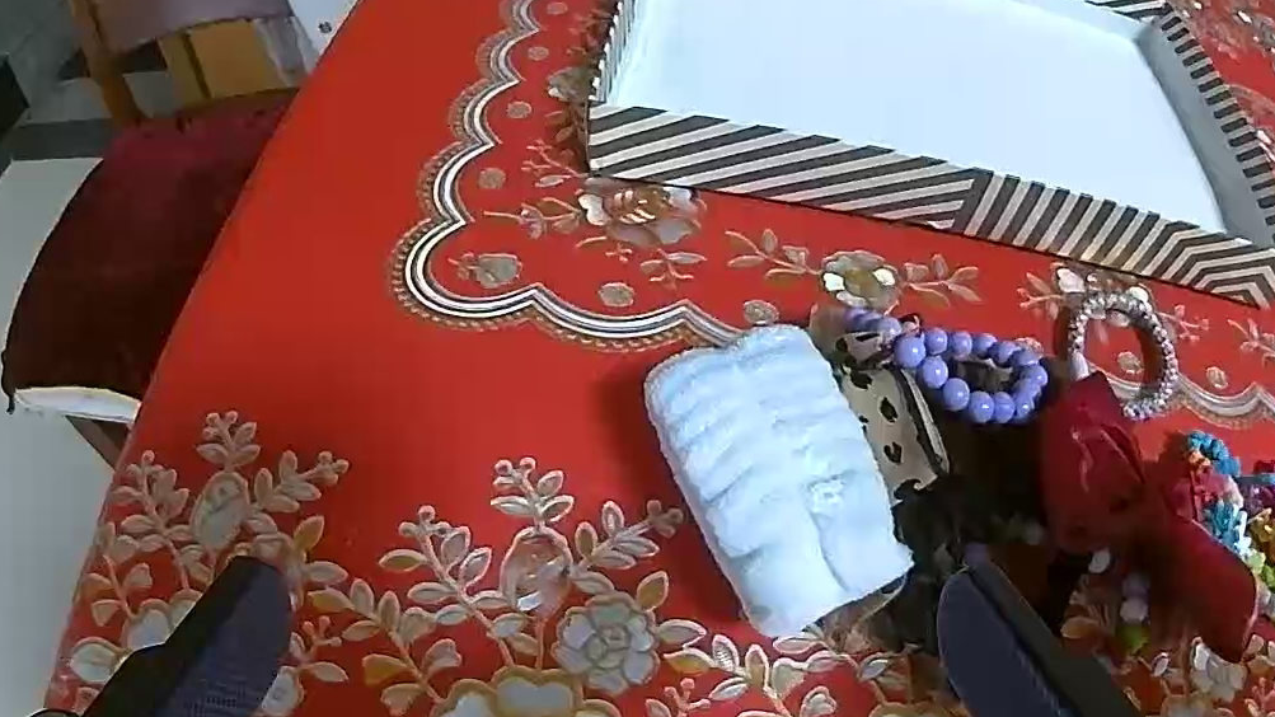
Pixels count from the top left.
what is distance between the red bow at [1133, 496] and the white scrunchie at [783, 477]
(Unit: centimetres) 10.9
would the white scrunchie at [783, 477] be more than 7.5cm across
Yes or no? no
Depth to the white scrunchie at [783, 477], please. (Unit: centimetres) 18.5
